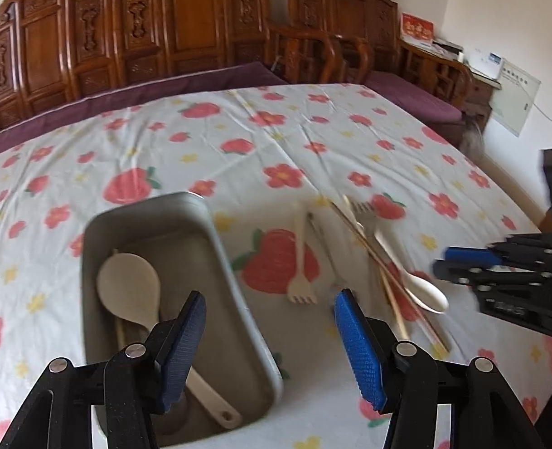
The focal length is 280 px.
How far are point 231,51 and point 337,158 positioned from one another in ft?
3.21

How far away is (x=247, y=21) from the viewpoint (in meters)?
1.01

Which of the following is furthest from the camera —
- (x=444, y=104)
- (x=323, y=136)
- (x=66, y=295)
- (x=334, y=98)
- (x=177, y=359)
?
(x=444, y=104)

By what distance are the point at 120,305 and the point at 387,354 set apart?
20.5 centimetres

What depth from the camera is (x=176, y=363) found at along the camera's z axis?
0.08 meters

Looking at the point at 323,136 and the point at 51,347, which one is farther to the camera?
the point at 323,136

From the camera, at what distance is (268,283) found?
0.26 m

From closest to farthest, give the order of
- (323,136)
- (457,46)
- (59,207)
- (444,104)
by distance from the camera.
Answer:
1. (59,207)
2. (323,136)
3. (444,104)
4. (457,46)

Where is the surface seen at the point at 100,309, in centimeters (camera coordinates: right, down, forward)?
(-14.7, 7.1, 19.3)

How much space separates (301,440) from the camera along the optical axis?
0.526 ft

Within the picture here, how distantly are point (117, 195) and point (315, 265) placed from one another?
0.27 meters

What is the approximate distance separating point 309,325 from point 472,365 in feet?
0.59

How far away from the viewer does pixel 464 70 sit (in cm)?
94.7

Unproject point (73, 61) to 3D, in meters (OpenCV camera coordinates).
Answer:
(-0.856, -0.698, 0.795)

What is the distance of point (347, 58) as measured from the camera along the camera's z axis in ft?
2.84

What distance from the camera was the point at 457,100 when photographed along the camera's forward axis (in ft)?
3.52

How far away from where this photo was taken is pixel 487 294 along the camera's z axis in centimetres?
14.7

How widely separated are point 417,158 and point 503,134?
5.101 ft

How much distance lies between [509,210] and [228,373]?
52.1 centimetres

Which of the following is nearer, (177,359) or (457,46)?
(177,359)

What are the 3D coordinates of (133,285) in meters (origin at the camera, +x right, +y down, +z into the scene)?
(-0.121, 0.051, 0.211)

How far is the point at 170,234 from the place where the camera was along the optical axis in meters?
0.28
